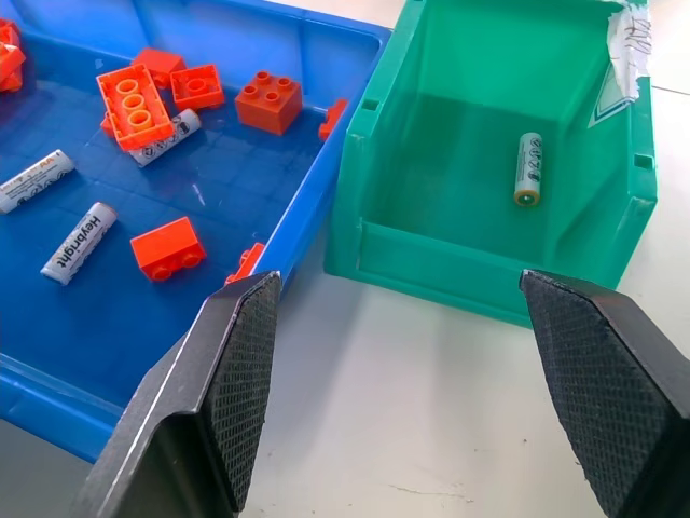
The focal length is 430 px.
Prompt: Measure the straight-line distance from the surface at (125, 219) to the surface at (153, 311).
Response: 63 mm

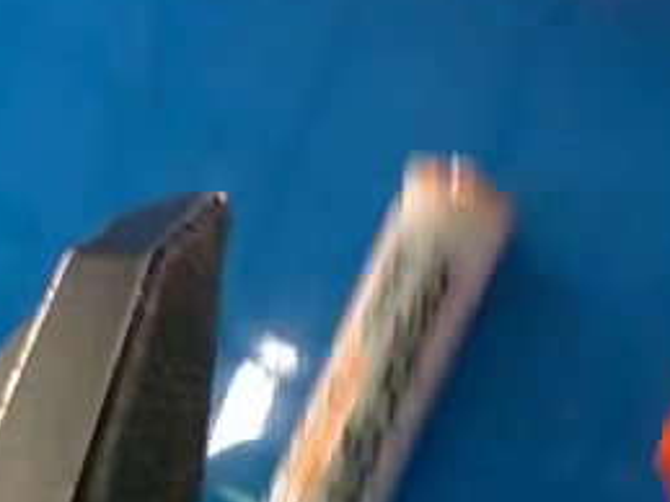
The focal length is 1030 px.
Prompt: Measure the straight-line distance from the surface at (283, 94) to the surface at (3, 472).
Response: 100 mm

